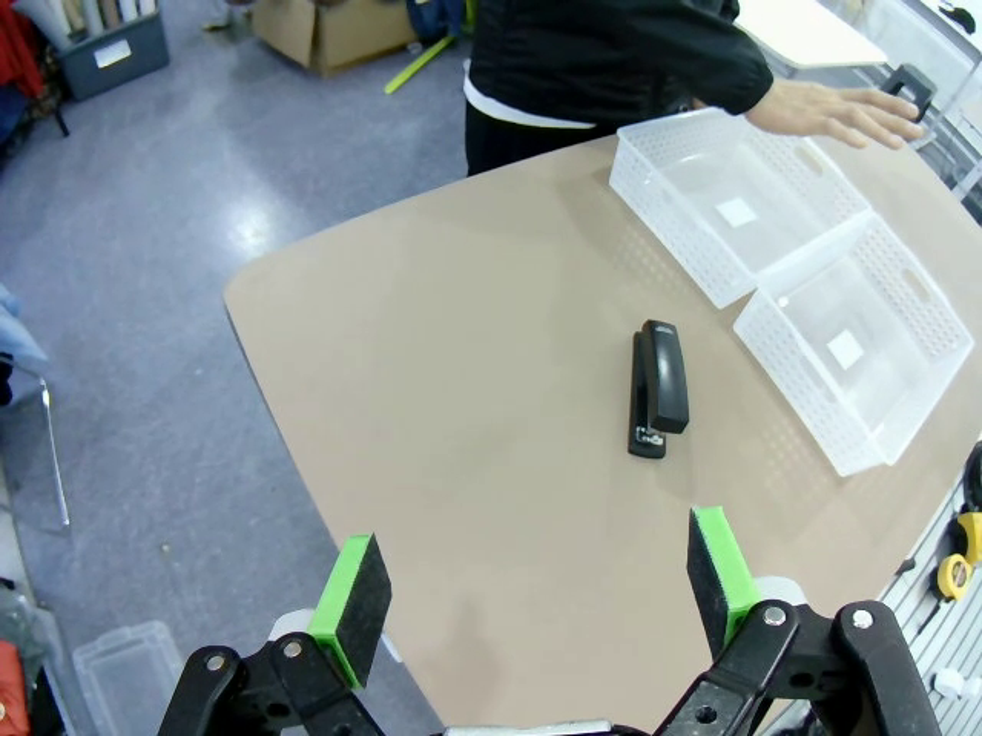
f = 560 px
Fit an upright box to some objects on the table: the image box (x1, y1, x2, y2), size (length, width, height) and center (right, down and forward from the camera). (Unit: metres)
black stapler: [628, 320, 689, 458], [0.110, 0.034, 0.058], [0.139, 0.015, 0.456] m

